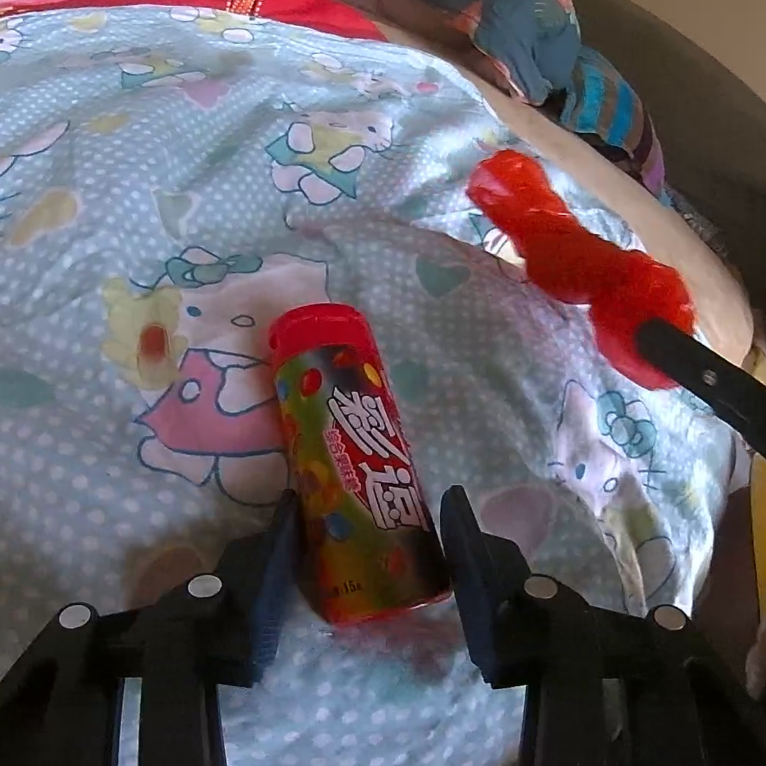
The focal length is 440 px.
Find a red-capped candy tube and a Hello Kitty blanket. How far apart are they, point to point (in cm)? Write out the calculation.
Red-capped candy tube: at (356, 460), depth: about 10.7 cm
Hello Kitty blanket: at (8, 302), depth: about 10.8 cm
Gap across the image: about 12.4 cm
Depth gap = 10.8 - 10.7 = 0.1 cm
Straight-line distance = sqrt(gap across the image^2 + depth gap^2) = sqrt(12.4^2 + 0.1^2) = 12.4 cm
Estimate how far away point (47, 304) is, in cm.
11.3
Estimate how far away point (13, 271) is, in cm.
11.1
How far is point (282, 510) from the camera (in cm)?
10.2
